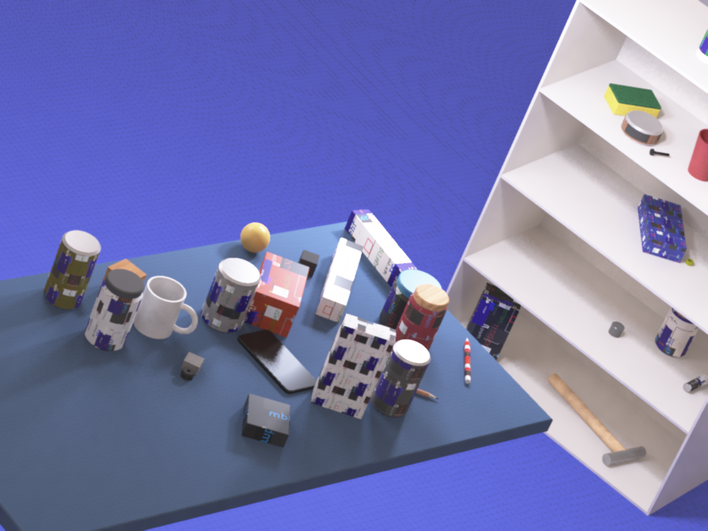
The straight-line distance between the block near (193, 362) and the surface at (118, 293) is 0.19 metres.
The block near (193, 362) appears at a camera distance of 4.87 metres.
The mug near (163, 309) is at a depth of 4.88 metres.
